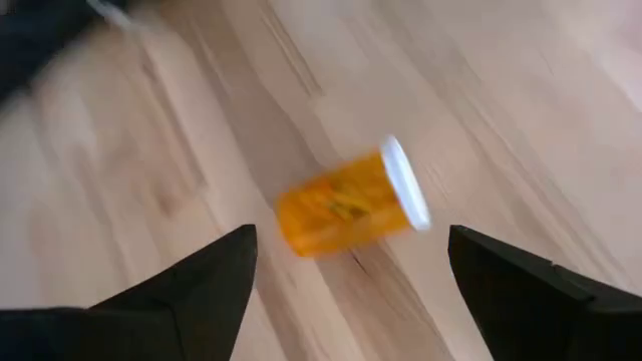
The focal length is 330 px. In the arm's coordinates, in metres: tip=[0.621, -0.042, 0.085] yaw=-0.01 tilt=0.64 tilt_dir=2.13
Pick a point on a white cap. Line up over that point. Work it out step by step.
White cap: pixel (402, 176)
Where the gripper would land: (387, 237)
Offset right in the picture ≈ 0.011 m
Offset up in the picture ≈ 0.025 m
Picture right, in the arm's axes = (cos(yaw), sin(yaw)) = (cos(-0.01), sin(-0.01)) = (1.000, -0.010)
Picture up, in the arm's axes = (-sin(yaw), cos(yaw)) = (0.010, 1.000)
Move = offset right * picture right + offset up * picture up = 0.011 * (1.000, -0.010) + 0.025 * (0.010, 1.000) = (0.011, 0.025) m
New position = tip + move = (0.621, -0.042) + (0.011, 0.025) = (0.632, -0.017) m
Length of the move = sqrt(0.011^2 + 0.025^2) = 0.027 m
Lined up before the move (within 0.02 m)? 0.027 >= 0.02, so no
